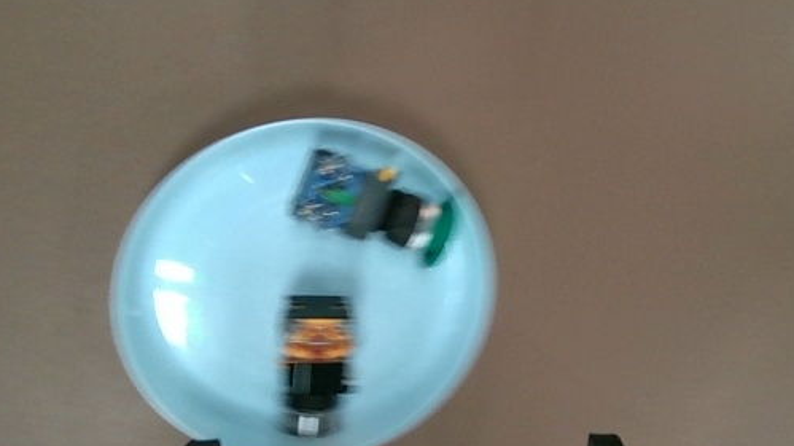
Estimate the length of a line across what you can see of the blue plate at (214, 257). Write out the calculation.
True size ≈ 18.6 cm
Edges: (112, 291), (494, 291)
Size in the image = 494 - 112 = 382 px
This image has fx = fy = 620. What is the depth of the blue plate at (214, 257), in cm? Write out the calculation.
Depth = focal length · true size / size in the image = 620 · 18.6 / 382 = 30.2 cm
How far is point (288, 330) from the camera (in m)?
0.294
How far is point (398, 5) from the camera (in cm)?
30.1
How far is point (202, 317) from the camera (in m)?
0.311
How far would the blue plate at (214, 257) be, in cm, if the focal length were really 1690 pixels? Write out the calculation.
Depth = focal length · true size / size in the image = 1690 · 18.6 / 382 = 82.3 cm
